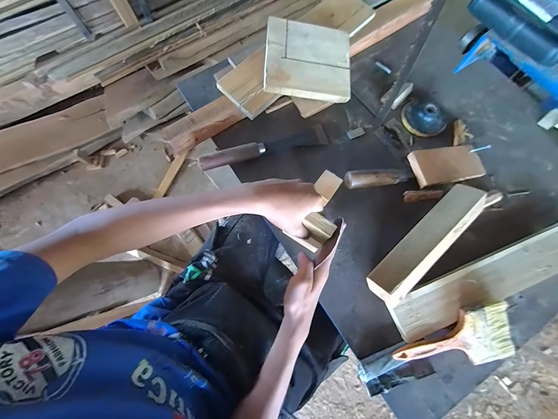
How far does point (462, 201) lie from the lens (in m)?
0.41

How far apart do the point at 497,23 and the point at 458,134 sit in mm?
283

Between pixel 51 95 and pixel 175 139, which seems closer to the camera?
pixel 175 139

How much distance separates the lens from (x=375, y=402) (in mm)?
1006

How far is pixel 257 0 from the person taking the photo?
1212 millimetres

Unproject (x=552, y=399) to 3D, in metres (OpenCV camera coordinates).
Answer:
(1.189, 0.824, 1.043)

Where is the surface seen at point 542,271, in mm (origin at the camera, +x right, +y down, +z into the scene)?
(444, 105, 403)

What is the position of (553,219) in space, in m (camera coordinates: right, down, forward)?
(0.516, 0.018, 0.450)

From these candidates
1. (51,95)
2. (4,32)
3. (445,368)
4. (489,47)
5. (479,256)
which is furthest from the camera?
(51,95)

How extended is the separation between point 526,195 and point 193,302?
649 millimetres

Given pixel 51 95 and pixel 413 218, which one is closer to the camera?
pixel 413 218

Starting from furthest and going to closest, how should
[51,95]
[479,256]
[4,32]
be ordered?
[51,95] > [4,32] > [479,256]

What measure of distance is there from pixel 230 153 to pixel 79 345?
35.1cm

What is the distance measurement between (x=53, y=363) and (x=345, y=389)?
1156mm

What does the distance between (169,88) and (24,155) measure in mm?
824

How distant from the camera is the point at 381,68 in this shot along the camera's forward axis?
56.2 cm

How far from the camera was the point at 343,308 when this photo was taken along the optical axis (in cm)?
41.4

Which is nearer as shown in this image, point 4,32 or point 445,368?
point 445,368

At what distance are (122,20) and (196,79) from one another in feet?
3.25

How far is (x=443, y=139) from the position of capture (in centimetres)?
49.6

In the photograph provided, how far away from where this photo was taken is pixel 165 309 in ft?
1.27

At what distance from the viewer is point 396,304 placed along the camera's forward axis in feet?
1.28

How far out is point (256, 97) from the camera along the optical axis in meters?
0.49
